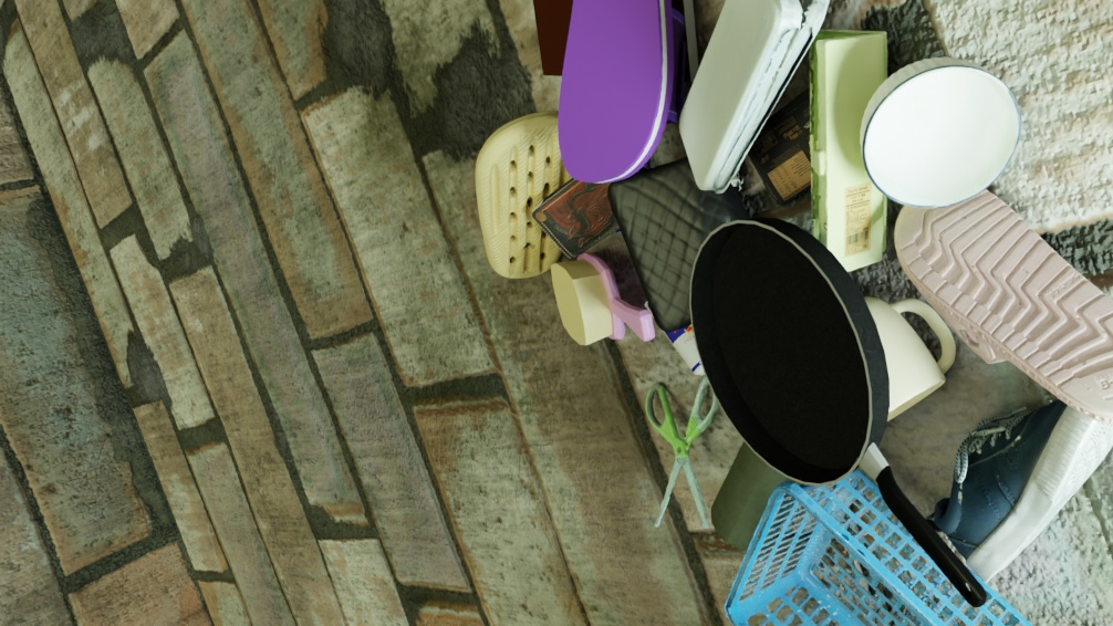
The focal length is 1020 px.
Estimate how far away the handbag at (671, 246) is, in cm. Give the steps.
Edges: (633, 175), (690, 324)
True span parallel to the image plane ≈ 15.3 cm
Span in pixels = √((690 − 633)² + (324 − 175)²) = 160 px
Distance = focal length × true span ÷ span in pixels = 1020 × 15.3 ÷ 160 = 97.5 cm
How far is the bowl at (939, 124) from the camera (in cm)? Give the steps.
Edges: (860, 132), (1020, 132)
True span parallel to the image plane ≈ 12.1 cm
Span in pixels = 1020 − 860 = 160 px
Distance = focal length × true span ÷ span in pixels = 1020 × 12.1 ÷ 160 = 77.1 cm
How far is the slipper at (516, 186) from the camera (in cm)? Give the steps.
Edges: (516, 118), (534, 277)
True span parallel to the image plane ≈ 17.0 cm
Span in pixels = √((534 − 516)² + (277 − 118)²) = 160 px
Distance = focal length × true span ÷ span in pixels = 1020 × 17.0 ÷ 160 = 108.4 cm
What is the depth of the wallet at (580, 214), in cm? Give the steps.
Edges: (546, 233), (609, 185)
True span parallel to the image plane ≈ 8.2 cm
Span in pixels = √((609 − 546)² + (233 − 185)²) = 79 px
Distance = focal length × true span ÷ span in pixels = 1020 × 8.2 ÷ 79 = 105.9 cm
